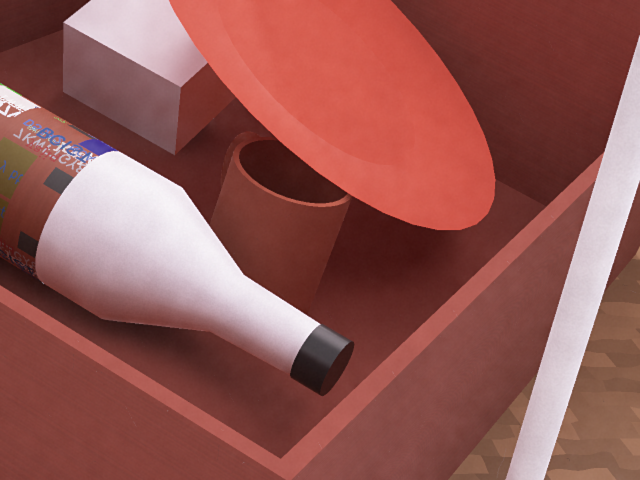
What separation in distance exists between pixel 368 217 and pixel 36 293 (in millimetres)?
248

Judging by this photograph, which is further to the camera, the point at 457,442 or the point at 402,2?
the point at 402,2

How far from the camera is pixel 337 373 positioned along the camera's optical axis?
28.99 inches

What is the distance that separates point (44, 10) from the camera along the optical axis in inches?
39.23

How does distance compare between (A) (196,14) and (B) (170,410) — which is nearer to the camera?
(B) (170,410)

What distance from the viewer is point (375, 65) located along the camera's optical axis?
37.42 inches

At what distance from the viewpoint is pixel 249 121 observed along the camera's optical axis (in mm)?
1003

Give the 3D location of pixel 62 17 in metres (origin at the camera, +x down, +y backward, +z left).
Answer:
(-0.148, -1.021, 0.171)

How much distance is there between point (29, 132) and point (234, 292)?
129 mm

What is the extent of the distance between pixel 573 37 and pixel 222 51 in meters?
0.282

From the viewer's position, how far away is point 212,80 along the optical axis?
0.928 metres

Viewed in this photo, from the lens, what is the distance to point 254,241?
786 mm

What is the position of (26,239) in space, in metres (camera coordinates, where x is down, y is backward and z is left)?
(0.000, -0.742, 0.142)

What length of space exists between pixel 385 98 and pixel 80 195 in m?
0.256

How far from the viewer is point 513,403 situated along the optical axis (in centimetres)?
82.9

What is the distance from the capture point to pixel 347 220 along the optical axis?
934 mm

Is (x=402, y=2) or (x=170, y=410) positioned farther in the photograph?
(x=402, y=2)
